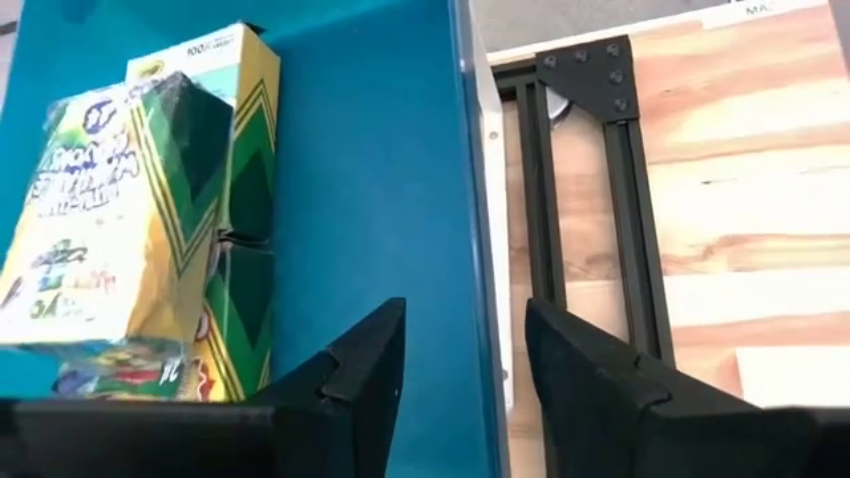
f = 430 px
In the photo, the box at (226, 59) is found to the left of the gripper.
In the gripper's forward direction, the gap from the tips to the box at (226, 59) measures 10 centimeters.
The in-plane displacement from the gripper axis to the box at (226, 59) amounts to 10 centimeters left and 6 centimeters up.
